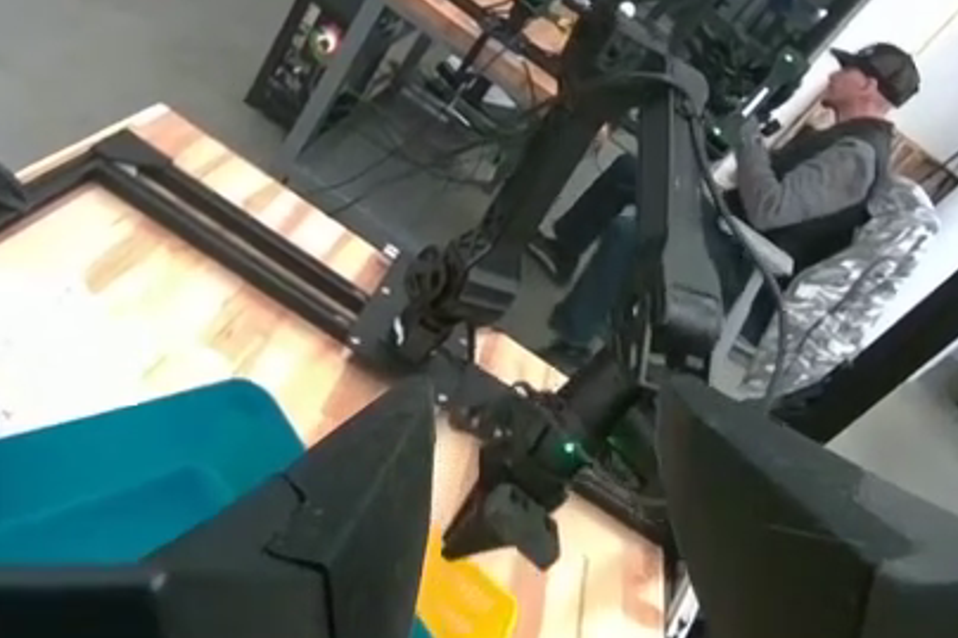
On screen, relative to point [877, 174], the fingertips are lower.
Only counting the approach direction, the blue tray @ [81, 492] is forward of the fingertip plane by 22.1 centimeters.
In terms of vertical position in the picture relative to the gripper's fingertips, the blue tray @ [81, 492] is further down.
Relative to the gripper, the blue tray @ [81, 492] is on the left.
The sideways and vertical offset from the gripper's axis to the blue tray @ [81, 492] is 21.0 centimeters left and 17.7 centimeters down.
